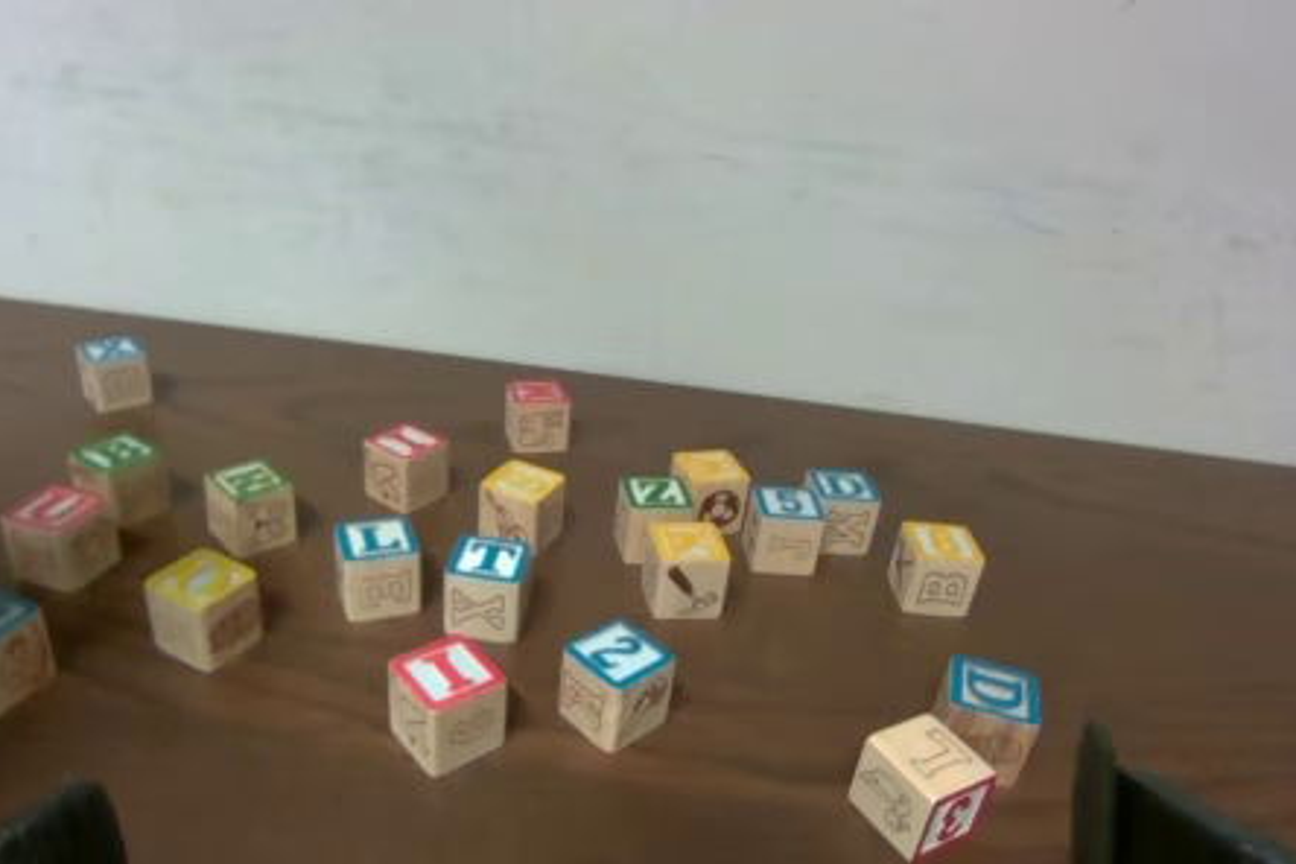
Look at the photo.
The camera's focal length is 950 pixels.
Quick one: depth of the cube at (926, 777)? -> 29.7 centimetres
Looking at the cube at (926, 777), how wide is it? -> 4.4 centimetres
